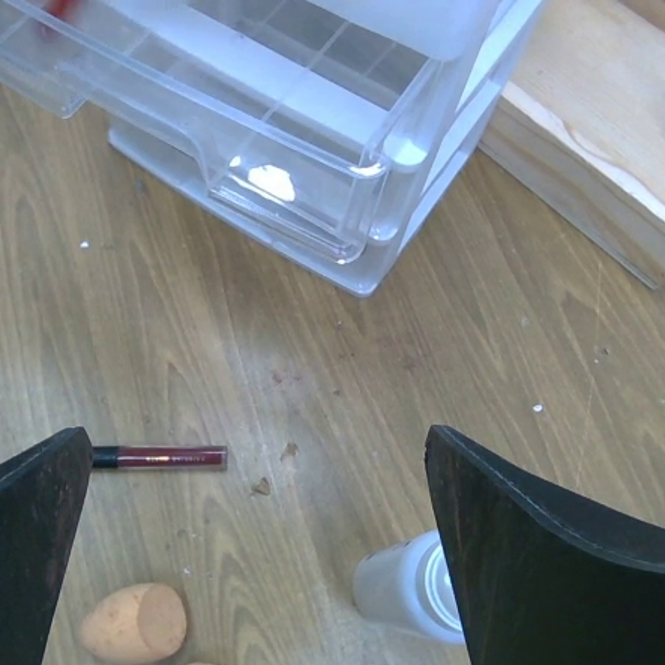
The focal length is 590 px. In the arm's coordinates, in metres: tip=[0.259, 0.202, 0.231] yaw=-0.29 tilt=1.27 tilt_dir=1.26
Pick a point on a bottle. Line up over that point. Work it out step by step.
Bottle: pixel (403, 581)
Going straight down, the gripper lands at: (249, 537)
Offset right in the image ≈ 0.059 m
Offset up in the image ≈ -0.029 m
Image right, in the arm's axes = (cos(yaw), sin(yaw)) = (cos(-0.29), sin(-0.29)) = (0.958, -0.286)
Image up, in the arm's axes = (-sin(yaw), cos(yaw)) = (0.286, 0.958)
Move = offset right × image right + offset up × image up = 0.059 × (0.958, -0.286) + (-0.029) × (0.286, 0.958) = (0.048, -0.045) m
New position = tip + move = (0.259, 0.202) + (0.048, -0.045) = (0.307, 0.157) m
Length of the move = √(0.048² + (-0.045)²) = 0.066 m
Lined up to begin with (within 0.02 m)? 0.066 ≥ 0.02, so no
